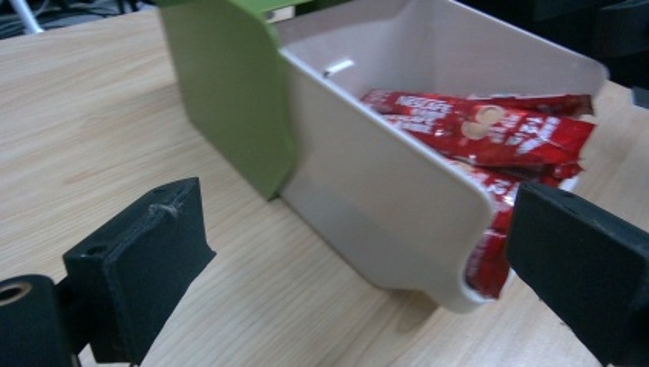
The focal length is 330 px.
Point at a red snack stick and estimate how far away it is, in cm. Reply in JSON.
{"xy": [487, 265], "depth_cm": 13.0}
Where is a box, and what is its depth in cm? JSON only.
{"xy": [397, 210], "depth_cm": 14.2}
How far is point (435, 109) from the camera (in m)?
0.209
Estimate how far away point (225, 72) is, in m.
0.189
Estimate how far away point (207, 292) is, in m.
0.192
